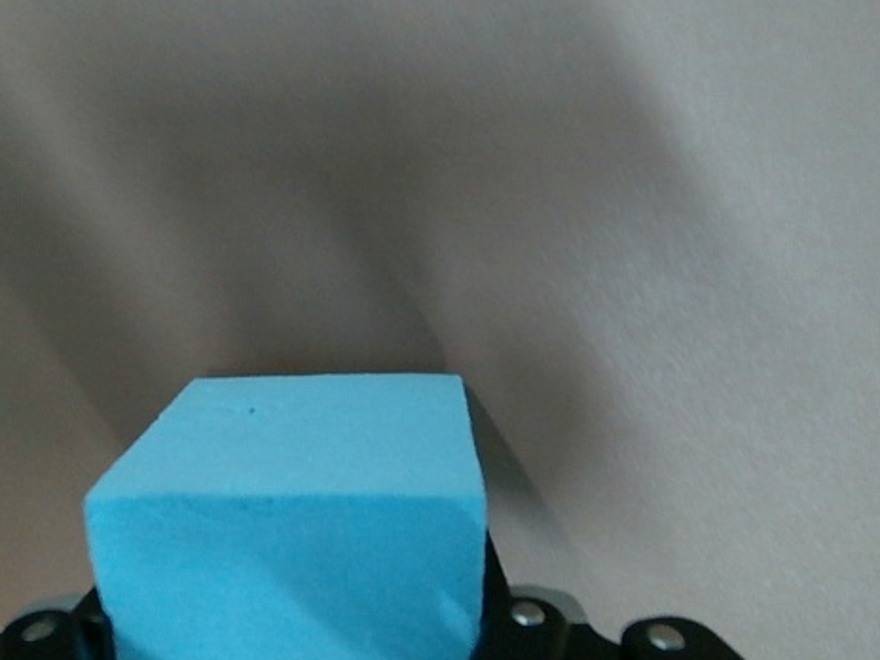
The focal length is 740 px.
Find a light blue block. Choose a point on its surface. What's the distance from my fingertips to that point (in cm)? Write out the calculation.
Where the fingertips would meet: pixel (316, 541), depth ≈ 16.4 cm
Light blue block: pixel (287, 535), depth ≈ 10.4 cm
Ahead = object depth - fingertip depth = 10.4 - 16.4 = -6.0 cm
Right of the fingertips ≈ 0.0 cm
Down from the fingertips ≈ -2.3 cm
Distance = sqrt(ahead^2 + right^2 + down^2) = sqrt((-6.0)^2 + 0.0^2 + (-2.3)^2) = 6.4 cm
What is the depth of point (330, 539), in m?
0.104
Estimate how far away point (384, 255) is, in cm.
16.3
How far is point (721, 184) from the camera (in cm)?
14.8
